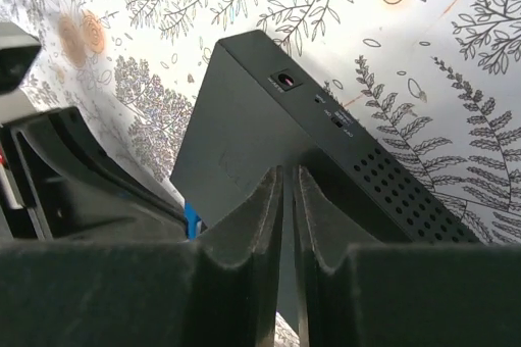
If the end effector travels 0.039 m straight along where it's pointed, does it stop short of the fern-print cloth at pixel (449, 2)? Reply YES or NO. -> NO
need to line the fingers up with the fern-print cloth, which way, left or right? -> right
